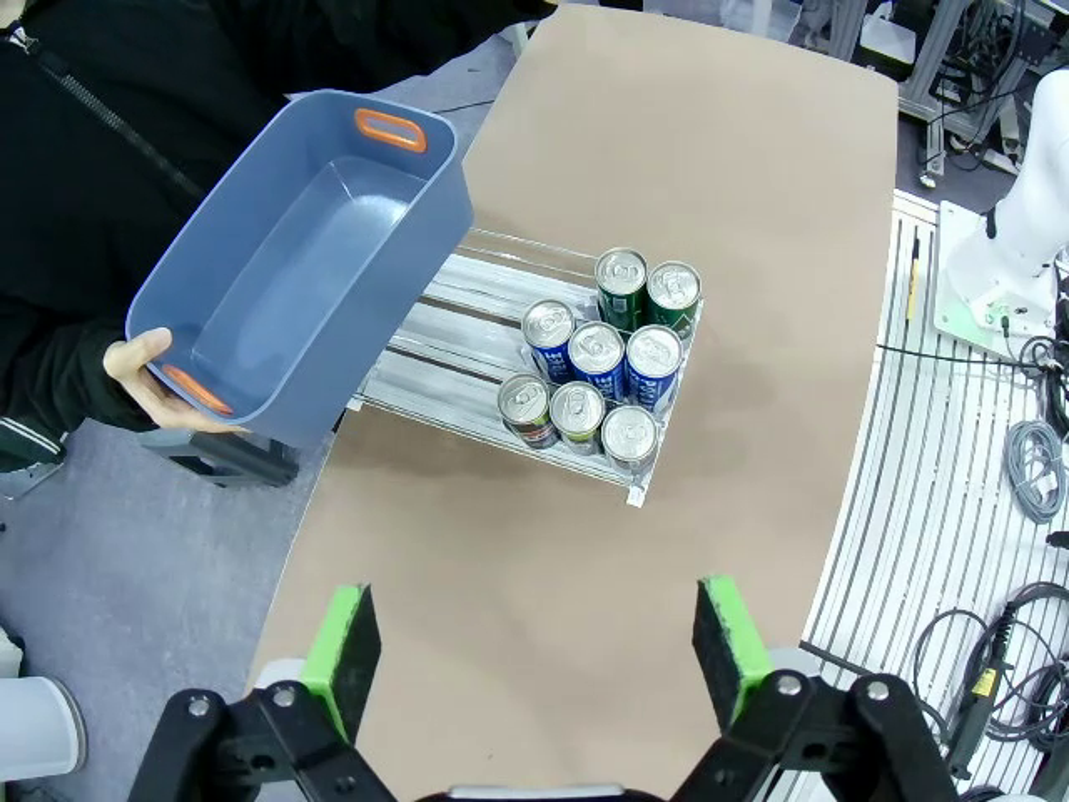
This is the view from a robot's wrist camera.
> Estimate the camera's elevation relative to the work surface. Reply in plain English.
The camera is at 66.1 cm.
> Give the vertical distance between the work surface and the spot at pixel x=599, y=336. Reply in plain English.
Its height is 14.1 cm.
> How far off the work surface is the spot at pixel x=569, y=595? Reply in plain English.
Its height is 0.0 cm.
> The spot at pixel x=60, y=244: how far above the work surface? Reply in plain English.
Its height is 34.6 cm.
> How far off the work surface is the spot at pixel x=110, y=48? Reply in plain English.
It's 42.9 cm up.
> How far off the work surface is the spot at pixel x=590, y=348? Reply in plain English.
It's 14.0 cm up.
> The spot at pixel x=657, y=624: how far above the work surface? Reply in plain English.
It's 0.0 cm up.
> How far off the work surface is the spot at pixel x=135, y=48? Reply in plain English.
Its height is 40.6 cm.
